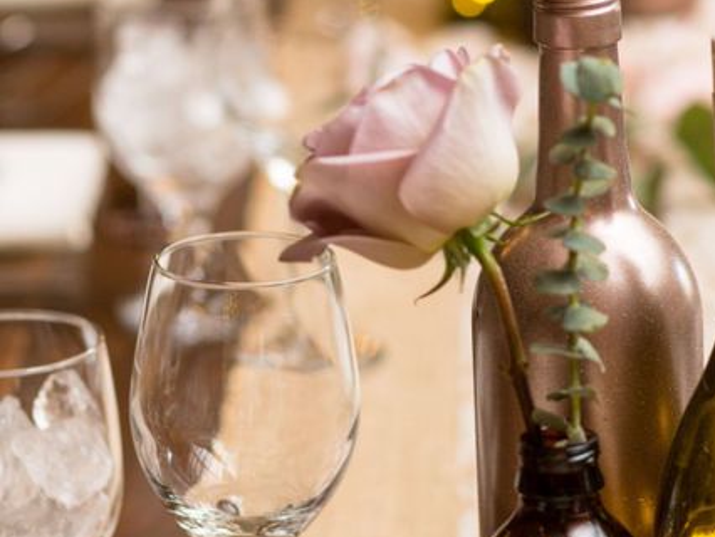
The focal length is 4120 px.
direct distance the brown bottle in background @ [628, 292]–the wine glass @ [247, 477] (cm): 15
